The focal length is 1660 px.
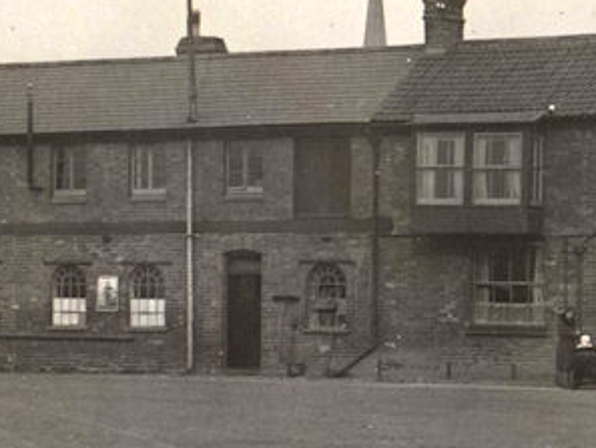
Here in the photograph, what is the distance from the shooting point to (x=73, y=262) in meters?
38.1

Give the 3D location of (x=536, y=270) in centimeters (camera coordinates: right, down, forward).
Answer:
(476, 92, 3304)

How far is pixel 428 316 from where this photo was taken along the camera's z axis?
34.0 m

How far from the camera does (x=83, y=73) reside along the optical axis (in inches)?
1587

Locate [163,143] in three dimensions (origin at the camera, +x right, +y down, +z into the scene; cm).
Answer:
(-301, -180, 3759)

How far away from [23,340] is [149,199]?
448 centimetres

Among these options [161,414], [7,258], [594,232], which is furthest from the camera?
[7,258]

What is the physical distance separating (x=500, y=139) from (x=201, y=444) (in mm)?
14902

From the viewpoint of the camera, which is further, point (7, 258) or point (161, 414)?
point (7, 258)

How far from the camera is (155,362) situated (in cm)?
3703

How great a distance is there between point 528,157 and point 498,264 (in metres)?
2.30

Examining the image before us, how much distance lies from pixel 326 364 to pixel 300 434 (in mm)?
13941

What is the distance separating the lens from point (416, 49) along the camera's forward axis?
1462 inches

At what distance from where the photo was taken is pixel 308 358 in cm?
3541

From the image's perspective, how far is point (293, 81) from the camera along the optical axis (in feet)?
123

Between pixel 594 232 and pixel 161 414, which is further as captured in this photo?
pixel 594 232

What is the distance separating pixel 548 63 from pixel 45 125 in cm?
1189

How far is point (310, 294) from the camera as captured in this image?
35599mm

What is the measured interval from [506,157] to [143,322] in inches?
369

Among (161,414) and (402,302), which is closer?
(161,414)

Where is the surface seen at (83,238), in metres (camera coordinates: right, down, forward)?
(-4.85, 0.32, 37.97)

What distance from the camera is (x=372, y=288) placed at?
114ft

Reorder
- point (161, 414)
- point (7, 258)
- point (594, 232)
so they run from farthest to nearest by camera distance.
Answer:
point (7, 258), point (594, 232), point (161, 414)
